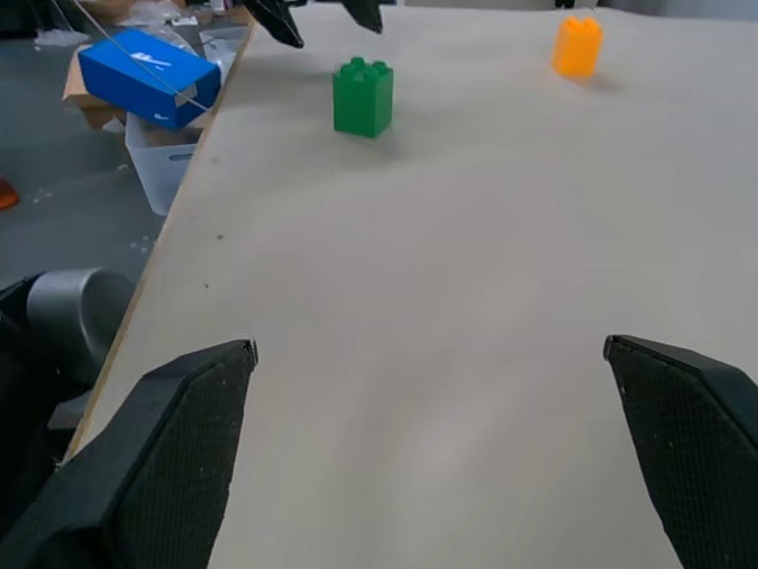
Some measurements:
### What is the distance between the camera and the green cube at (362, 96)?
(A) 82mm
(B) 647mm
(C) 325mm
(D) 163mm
(C)

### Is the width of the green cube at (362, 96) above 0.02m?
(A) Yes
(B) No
(A)

